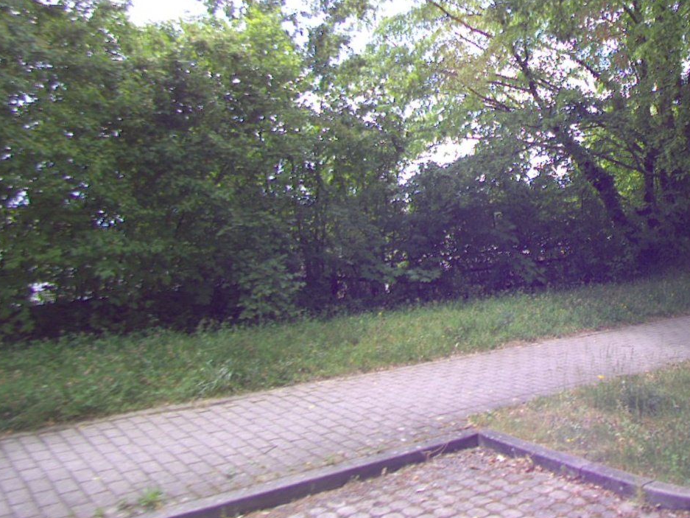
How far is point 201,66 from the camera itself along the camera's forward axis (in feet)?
28.9

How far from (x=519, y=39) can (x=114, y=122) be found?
641 centimetres

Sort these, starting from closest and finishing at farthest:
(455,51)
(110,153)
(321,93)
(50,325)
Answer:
(110,153)
(50,325)
(321,93)
(455,51)

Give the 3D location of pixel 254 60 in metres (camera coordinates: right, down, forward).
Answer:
(-1.13, -2.43, 9.41)

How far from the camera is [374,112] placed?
39.2 feet

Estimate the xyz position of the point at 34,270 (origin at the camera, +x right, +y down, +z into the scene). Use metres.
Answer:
(-3.02, 0.09, 7.89)

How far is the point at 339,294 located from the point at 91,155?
15.4ft

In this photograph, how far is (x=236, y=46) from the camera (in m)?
8.92

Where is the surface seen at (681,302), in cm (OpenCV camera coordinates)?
(445, 58, 922)

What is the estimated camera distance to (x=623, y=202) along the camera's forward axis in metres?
14.1

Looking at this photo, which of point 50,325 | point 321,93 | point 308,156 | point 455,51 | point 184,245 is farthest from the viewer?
point 455,51

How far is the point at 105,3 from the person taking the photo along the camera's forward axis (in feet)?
27.1

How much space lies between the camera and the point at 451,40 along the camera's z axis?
47.2 ft

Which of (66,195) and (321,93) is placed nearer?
(66,195)

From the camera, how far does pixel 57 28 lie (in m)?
7.57

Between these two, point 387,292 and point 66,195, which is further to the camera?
point 387,292

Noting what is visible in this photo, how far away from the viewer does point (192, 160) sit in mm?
7908

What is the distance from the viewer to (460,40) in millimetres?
14250

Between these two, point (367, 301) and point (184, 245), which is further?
point (367, 301)

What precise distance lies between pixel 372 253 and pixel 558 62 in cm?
635

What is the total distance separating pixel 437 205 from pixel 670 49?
18.9 ft

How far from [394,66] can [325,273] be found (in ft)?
13.8

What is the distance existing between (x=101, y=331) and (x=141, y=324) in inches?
16.5
